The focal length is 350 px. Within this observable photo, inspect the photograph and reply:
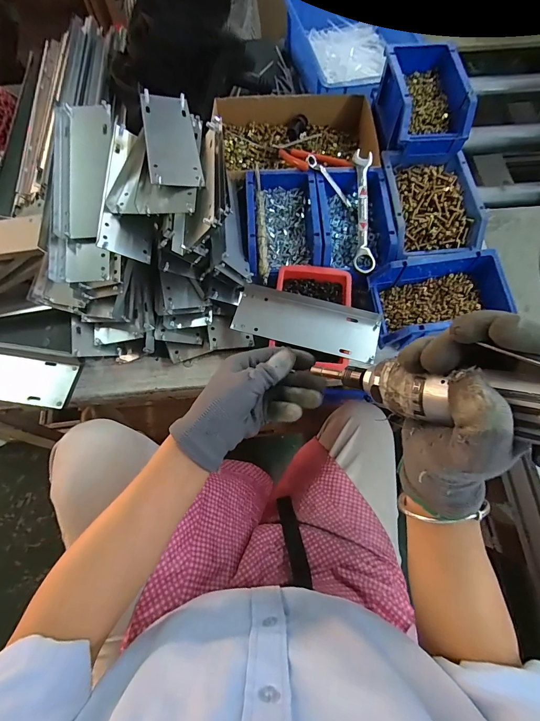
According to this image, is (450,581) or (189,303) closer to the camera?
(450,581)

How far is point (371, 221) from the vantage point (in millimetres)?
531

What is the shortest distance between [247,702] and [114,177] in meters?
0.515

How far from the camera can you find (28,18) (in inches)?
59.87

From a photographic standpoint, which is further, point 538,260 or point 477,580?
point 538,260

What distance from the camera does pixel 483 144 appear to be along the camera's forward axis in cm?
70.3

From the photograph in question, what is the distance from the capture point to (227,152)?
601 millimetres

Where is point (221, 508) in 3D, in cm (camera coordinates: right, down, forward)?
(-7.2, 21.8, 51.6)

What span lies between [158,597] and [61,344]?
1.169 feet

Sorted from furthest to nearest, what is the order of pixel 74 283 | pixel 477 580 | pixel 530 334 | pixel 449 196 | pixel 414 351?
pixel 449 196, pixel 74 283, pixel 477 580, pixel 414 351, pixel 530 334

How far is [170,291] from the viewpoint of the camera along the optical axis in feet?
1.527

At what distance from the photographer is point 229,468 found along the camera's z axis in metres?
0.577

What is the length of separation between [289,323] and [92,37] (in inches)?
26.13

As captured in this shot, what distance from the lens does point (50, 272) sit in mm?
404

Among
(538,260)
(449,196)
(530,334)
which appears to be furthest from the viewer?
(538,260)

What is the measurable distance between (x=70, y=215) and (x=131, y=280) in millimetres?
99

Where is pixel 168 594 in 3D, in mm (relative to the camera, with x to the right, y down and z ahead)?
(-120, 274, 410)

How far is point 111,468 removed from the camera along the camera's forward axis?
1.405 feet

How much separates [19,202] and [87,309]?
26.2 centimetres

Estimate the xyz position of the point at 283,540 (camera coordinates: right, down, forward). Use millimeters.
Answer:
(20, 262, 509)

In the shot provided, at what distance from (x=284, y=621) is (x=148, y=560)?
5.12 inches

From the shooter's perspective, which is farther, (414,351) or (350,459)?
(350,459)

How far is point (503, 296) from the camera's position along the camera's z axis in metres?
0.438
